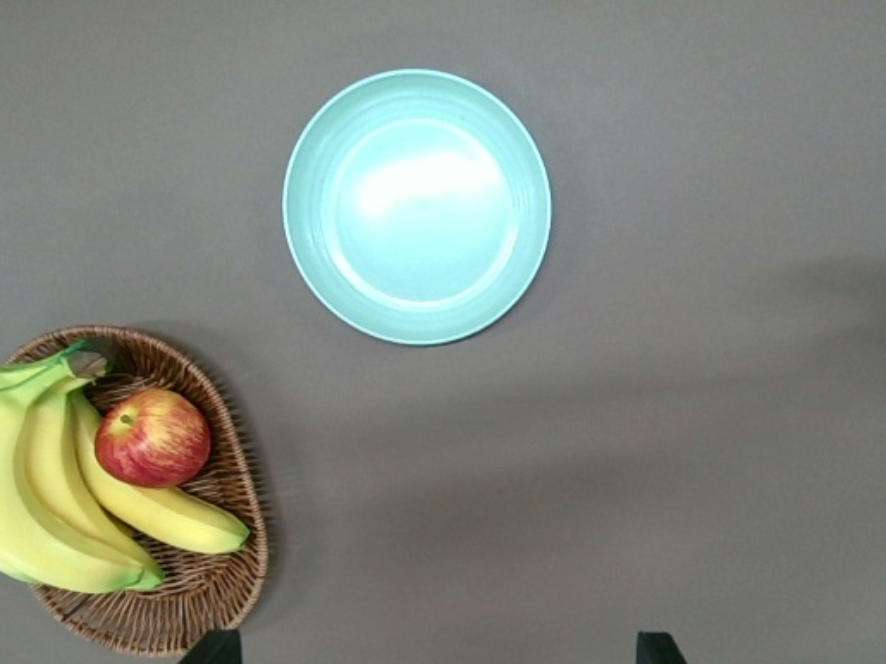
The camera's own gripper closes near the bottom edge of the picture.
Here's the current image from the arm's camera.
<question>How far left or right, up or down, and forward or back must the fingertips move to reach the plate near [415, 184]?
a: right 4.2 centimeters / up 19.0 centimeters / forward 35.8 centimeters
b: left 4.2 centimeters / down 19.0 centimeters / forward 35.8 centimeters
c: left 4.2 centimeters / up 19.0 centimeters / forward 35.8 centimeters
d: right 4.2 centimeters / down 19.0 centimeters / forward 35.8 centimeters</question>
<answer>c: left 4.2 centimeters / up 19.0 centimeters / forward 35.8 centimeters</answer>
